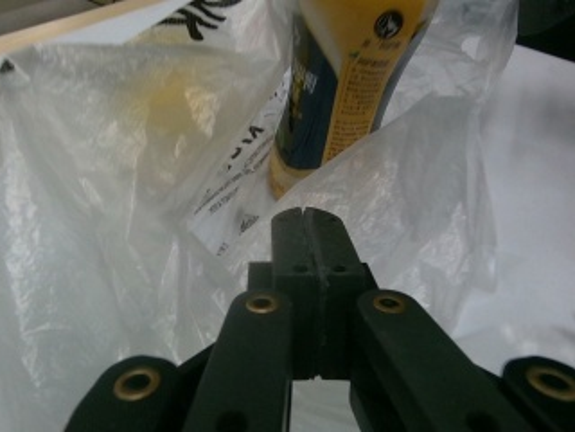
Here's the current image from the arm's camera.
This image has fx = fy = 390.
[request] What's the depth to the spot at pixel (367, 393) (cm)? Return JSON.
[reply] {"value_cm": 7.1}
[request] In this image, which is closer: the spot at pixel (290, 294) or the spot at pixel (45, 341)? Return JSON.
[reply] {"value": "spot at pixel (290, 294)"}
[request] What is the depth value of the spot at pixel (221, 377) (cm)? Return JSON.
[reply] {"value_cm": 5.4}
